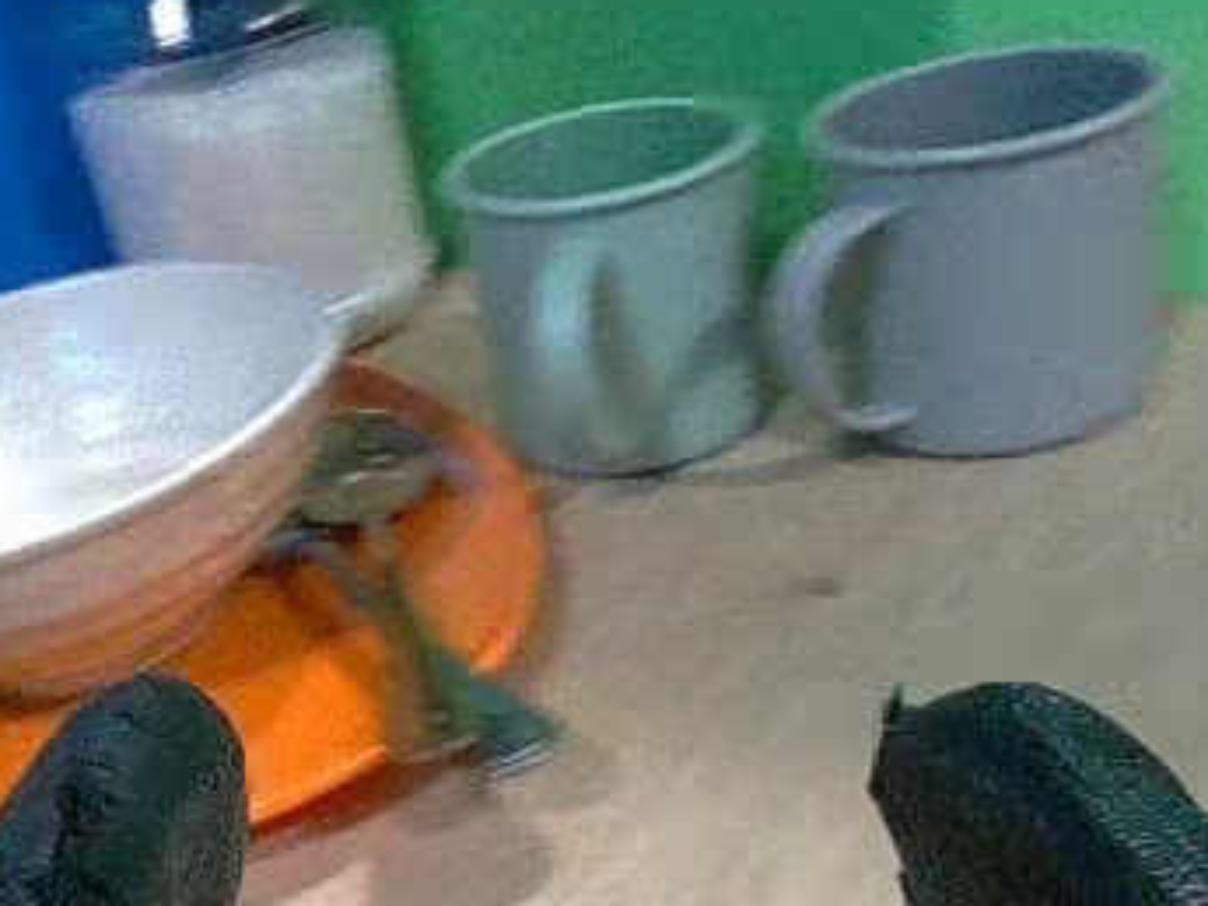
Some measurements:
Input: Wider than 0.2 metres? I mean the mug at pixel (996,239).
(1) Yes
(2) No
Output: (2)
